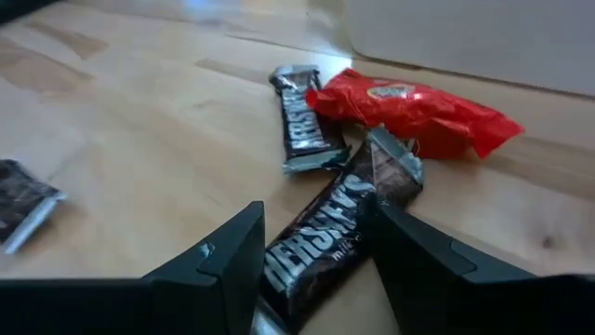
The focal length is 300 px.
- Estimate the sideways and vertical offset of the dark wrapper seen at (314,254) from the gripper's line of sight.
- Left by 4 mm, down by 5 mm.
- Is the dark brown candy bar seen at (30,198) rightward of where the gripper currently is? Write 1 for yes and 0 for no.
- 0
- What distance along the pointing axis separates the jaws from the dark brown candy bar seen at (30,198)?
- 32 mm.
